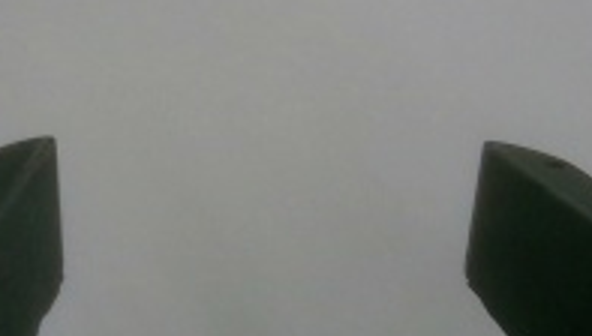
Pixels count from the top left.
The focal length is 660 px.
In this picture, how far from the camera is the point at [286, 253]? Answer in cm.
22.0 centimetres

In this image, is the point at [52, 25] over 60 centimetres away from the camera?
no

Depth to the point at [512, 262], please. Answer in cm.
9.5 centimetres

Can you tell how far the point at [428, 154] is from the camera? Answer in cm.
25.7 centimetres

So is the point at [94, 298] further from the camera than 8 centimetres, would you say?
yes

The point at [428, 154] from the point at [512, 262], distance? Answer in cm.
16.4 centimetres

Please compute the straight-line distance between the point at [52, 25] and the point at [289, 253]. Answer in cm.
14.0 centimetres

